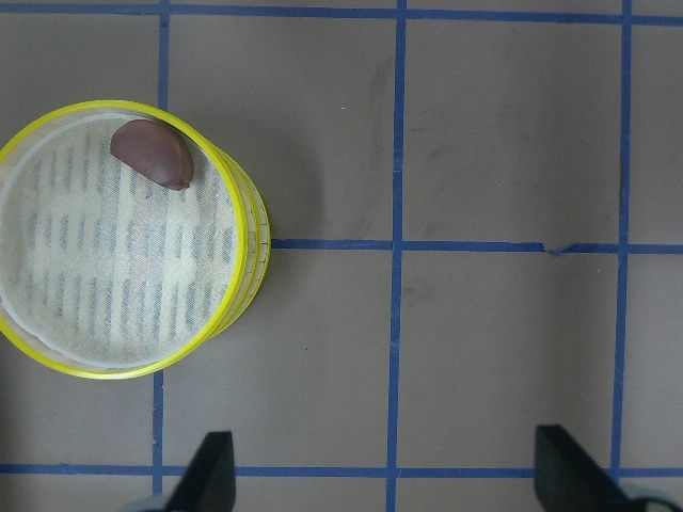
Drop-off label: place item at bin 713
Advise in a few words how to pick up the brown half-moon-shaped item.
Grip it gently across its narrow sides

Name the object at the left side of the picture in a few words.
round container with a yellow rim

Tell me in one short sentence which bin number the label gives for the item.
The item should go in bin 713.

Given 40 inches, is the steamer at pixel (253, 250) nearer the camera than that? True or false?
True

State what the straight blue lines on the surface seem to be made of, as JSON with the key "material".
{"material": "tape"}

